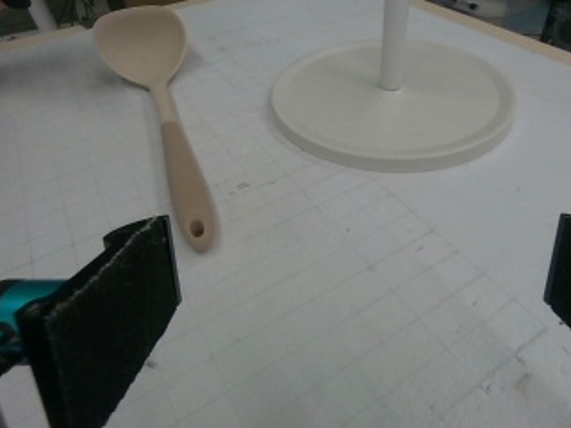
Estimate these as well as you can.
Question: How far from the camera would you say the ladle at (163, 107) is?
Answer: That's 0.352 meters.

Question: Depth to the spot at (318, 52), please.
Answer: Depth: 0.398 meters.

Question: Range to the spot at (416, 279)?
Answer: 0.205 meters.

Question: Depth to the spot at (464, 141), please.
Answer: It's 0.267 meters away.

Question: For the spot at (411, 70) and the spot at (432, 350), which is farther from the camera?
Answer: The spot at (411, 70) is more distant.

Question: If I'm looking through this camera, how far away is the spot at (466, 152)?
Answer: Depth: 0.263 meters.

